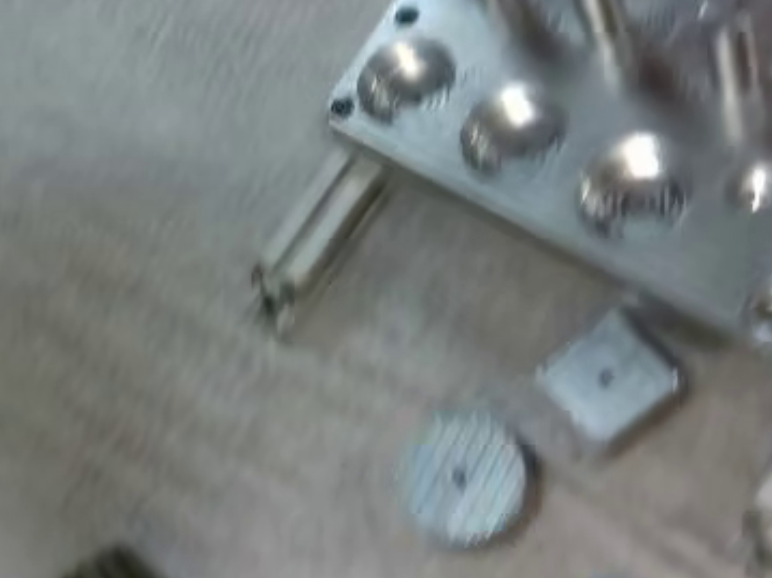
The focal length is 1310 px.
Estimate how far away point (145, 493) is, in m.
0.588
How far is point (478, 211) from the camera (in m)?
0.512
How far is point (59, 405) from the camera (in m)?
0.620
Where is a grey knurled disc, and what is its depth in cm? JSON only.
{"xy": [465, 475], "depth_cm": 50.1}
